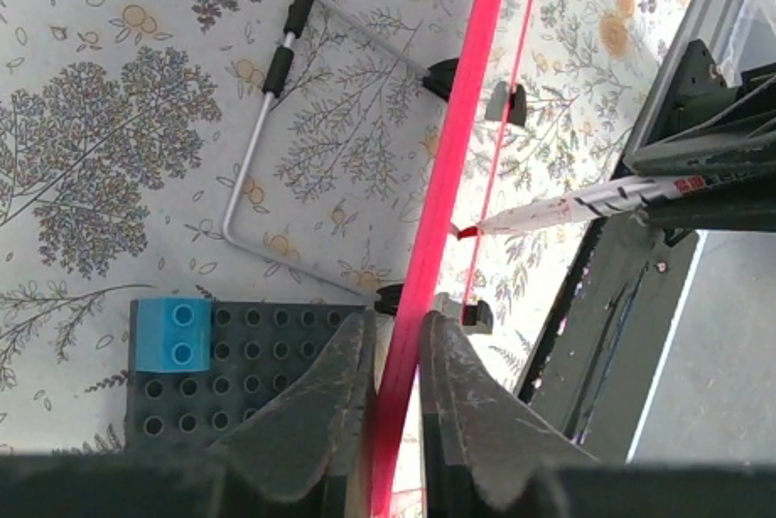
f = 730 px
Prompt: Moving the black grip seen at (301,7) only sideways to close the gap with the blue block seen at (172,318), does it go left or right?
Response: Left.

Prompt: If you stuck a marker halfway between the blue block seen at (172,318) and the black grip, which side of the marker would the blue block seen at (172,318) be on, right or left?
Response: Left.

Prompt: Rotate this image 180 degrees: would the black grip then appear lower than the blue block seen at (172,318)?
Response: Yes.

